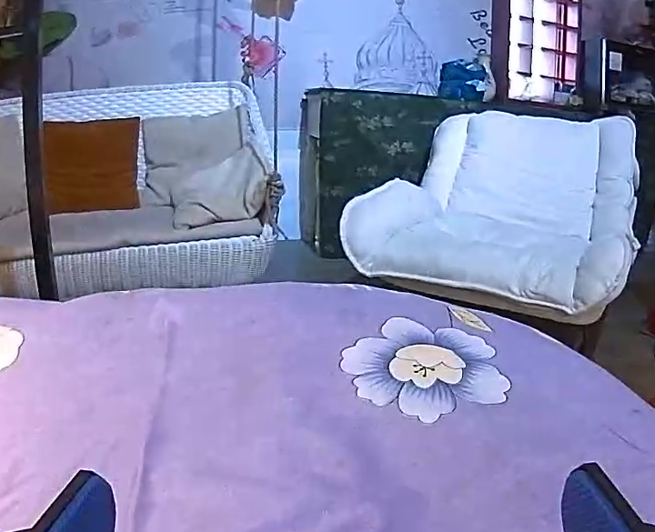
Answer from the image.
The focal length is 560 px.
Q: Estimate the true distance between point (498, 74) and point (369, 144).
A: 0.95 m.
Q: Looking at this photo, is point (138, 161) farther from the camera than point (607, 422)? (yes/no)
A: Yes.
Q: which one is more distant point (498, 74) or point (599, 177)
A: Point (498, 74).
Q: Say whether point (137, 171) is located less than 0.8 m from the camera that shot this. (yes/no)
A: No.
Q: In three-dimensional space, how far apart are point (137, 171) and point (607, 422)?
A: 1.73 m.
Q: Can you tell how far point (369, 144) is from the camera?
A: 2.33 m.
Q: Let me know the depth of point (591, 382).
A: 0.43 m.
